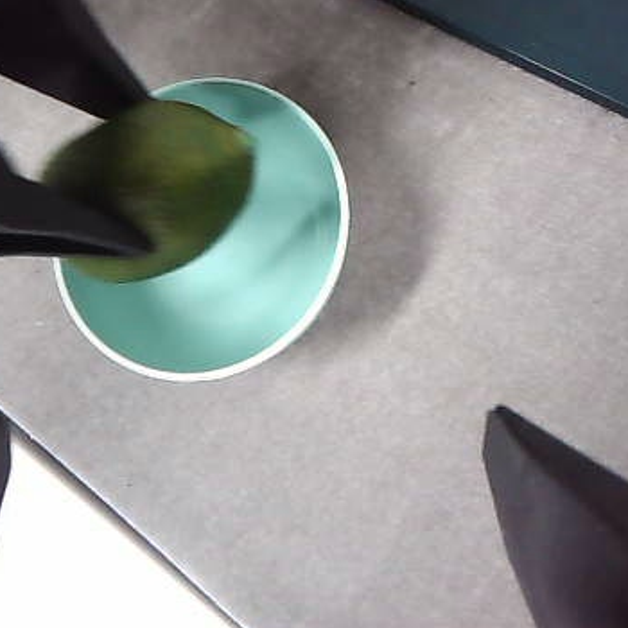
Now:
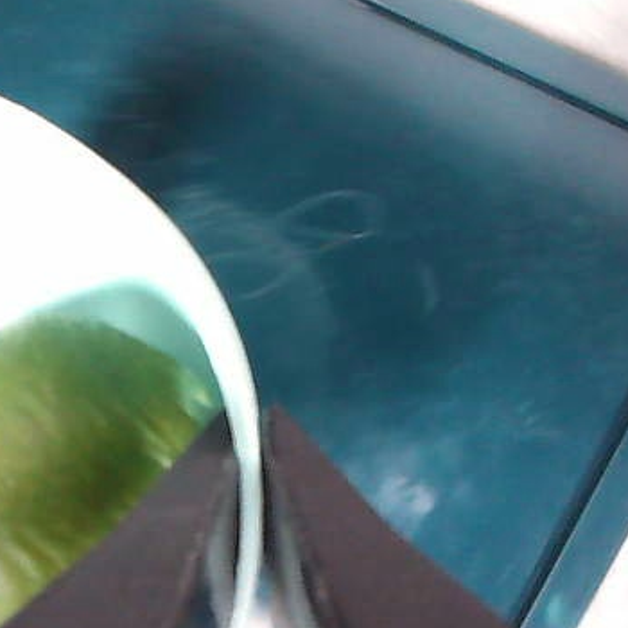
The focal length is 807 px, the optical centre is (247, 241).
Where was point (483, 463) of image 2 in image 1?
out of view
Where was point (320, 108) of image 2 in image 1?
out of view
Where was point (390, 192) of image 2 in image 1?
out of view
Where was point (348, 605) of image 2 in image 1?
on the gripper
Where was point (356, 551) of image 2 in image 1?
on the gripper
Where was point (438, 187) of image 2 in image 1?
out of view
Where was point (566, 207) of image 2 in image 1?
out of view
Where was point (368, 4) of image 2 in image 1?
out of view
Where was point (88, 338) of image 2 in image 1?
out of view
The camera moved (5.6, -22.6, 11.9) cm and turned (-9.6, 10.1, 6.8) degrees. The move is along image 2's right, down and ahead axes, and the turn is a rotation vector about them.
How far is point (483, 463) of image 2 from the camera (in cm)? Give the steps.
Same point in image 1: out of view, so can't triangulate
Estimated depth ~ 20.9 cm
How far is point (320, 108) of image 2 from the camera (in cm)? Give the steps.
Same point in image 1: out of view, so can't triangulate
Estimated depth ~ 22.1 cm
